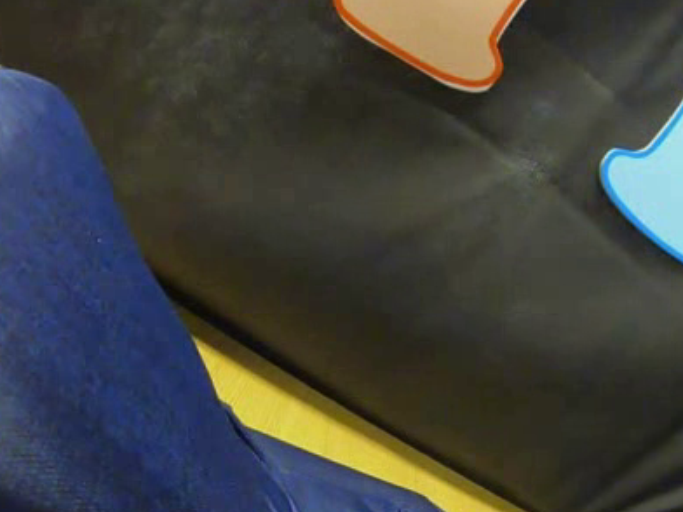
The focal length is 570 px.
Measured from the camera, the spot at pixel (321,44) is 16.7 in away.
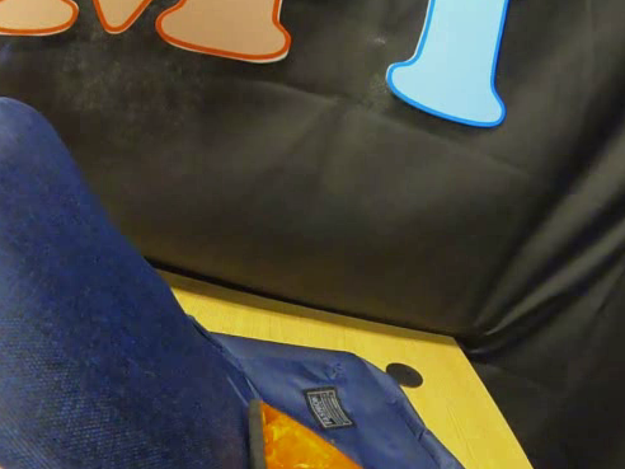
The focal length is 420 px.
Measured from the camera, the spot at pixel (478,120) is 19.0 in away.
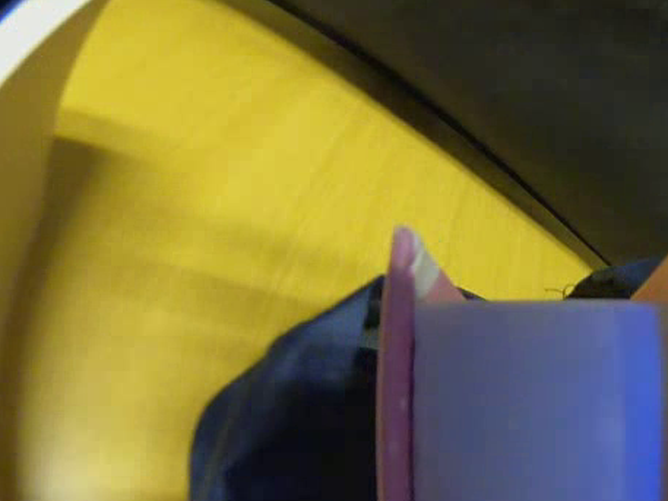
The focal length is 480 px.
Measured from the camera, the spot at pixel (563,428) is 2.2 in away.
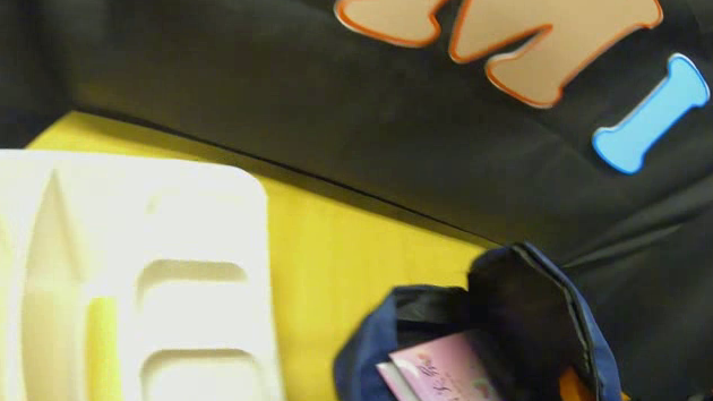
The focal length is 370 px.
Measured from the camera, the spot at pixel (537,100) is 17.7 in away.
